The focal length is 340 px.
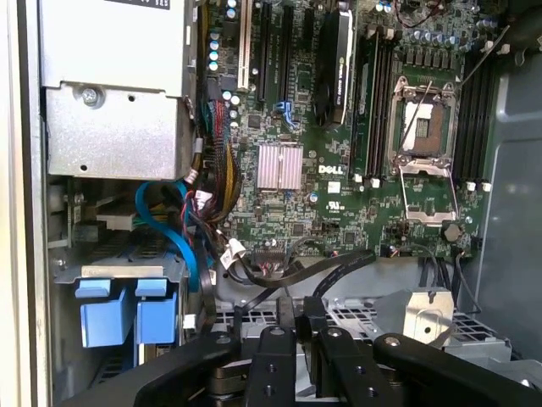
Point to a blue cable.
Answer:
[174, 238]

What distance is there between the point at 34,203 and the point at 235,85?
20.3 centimetres

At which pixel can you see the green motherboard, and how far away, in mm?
(339, 187), 350 mm

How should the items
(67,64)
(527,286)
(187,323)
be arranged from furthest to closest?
(527,286)
(187,323)
(67,64)

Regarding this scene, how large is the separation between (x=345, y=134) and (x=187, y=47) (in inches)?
8.05

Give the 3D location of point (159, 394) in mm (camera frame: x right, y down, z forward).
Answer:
(-29, 49, 87)

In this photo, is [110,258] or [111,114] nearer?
[111,114]

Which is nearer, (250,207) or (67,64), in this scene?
(67,64)

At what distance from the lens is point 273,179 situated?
0.329 m

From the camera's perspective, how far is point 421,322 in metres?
0.297

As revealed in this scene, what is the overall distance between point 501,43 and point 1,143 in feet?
1.457

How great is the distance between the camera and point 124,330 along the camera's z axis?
0.197 metres

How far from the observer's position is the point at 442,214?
344 millimetres

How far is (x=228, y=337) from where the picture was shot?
111mm

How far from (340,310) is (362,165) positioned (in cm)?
16.1

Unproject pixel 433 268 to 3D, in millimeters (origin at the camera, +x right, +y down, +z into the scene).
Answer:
(194, 74, 400)

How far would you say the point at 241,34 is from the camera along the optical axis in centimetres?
29.9

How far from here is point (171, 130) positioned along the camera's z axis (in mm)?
175

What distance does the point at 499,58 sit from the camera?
0.360 meters
